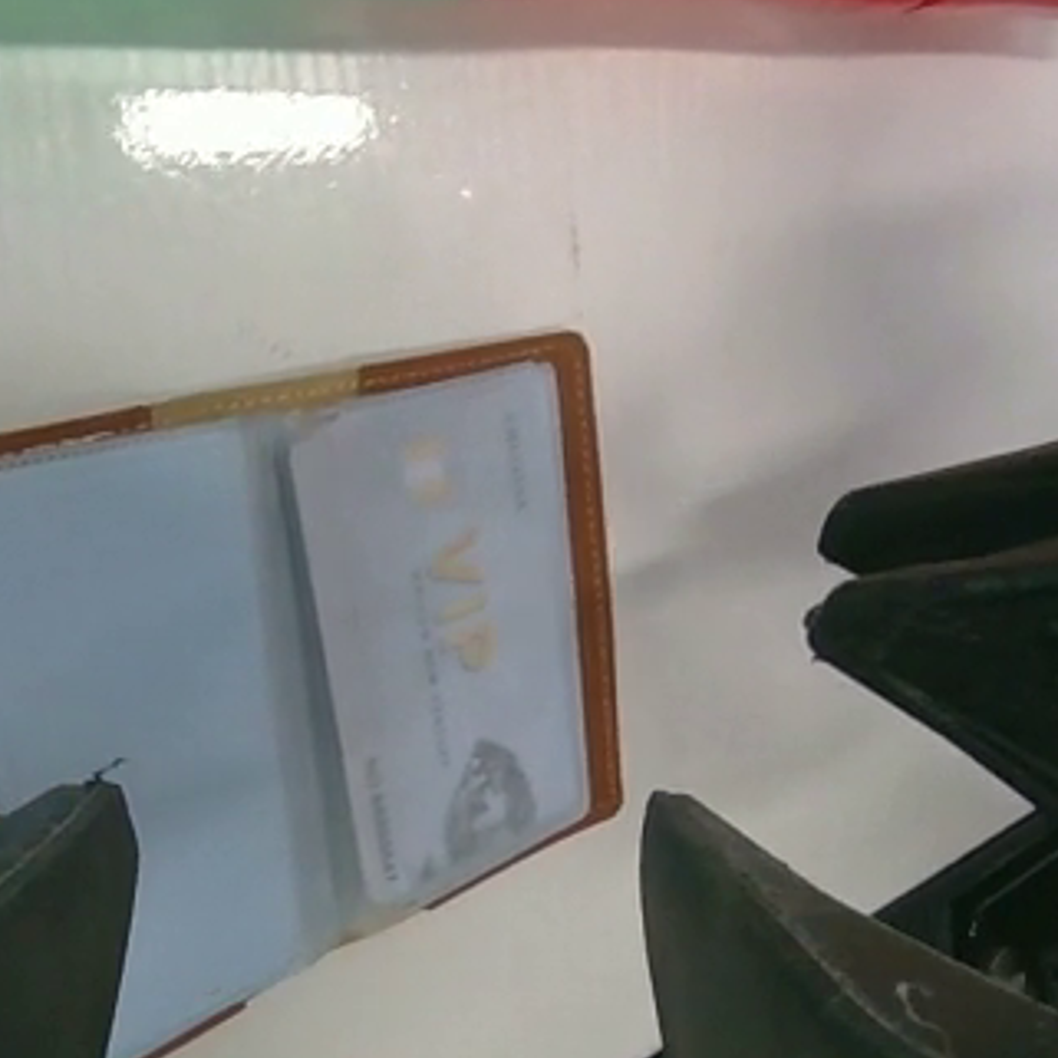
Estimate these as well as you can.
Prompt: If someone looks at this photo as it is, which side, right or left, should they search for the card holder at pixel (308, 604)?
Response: Left

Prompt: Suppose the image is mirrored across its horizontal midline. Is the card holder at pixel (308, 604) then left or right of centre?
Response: Left

